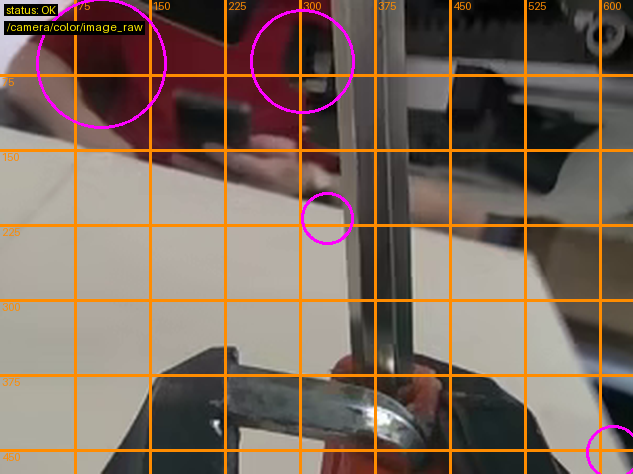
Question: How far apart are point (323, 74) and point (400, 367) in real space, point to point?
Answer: ~0.065 m

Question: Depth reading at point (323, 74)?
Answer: ~0.138 m

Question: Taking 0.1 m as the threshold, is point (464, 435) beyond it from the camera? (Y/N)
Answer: N

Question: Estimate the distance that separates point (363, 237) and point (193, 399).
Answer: ~0.024 m

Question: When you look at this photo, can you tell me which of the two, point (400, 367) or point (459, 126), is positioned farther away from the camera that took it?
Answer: point (459, 126)

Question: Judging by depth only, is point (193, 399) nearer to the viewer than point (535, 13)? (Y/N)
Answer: Y

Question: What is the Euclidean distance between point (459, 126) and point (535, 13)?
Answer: ~0.018 m

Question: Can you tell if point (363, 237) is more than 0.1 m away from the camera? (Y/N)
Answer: N

